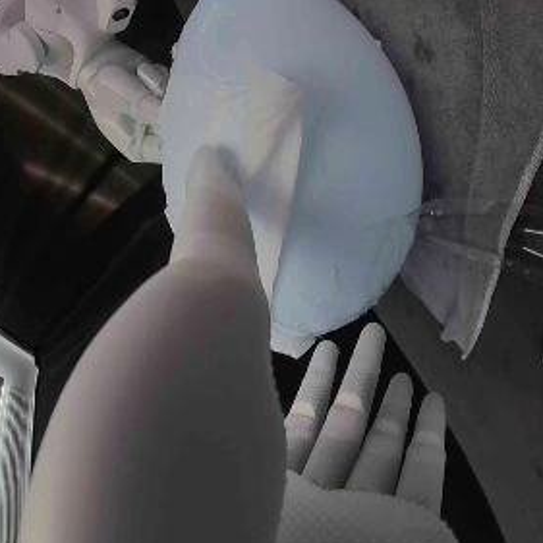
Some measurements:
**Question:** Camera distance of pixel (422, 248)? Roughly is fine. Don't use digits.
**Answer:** twenty-two centimetres

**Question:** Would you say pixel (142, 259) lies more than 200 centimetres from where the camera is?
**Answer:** no

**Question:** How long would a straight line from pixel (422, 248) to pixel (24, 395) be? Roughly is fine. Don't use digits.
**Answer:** one hundred seventy-six centimetres

